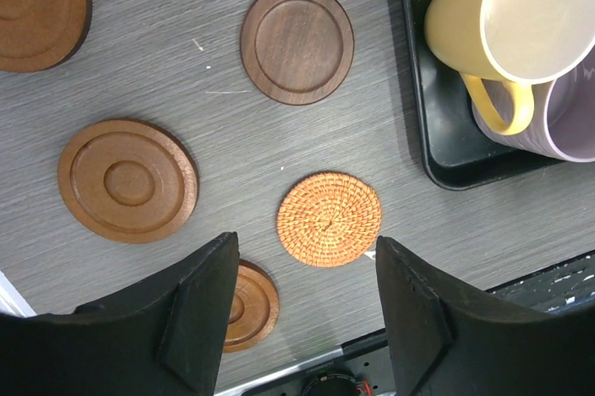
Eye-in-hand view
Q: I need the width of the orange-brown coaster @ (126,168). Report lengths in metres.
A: 0.110 m.
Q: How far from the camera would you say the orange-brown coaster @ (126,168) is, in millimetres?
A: 301 mm.
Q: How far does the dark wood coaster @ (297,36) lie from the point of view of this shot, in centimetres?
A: 28.2 cm.
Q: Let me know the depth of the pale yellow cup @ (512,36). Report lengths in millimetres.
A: 231 mm.
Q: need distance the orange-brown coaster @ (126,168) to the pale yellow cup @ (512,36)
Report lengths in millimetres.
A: 301 mm.
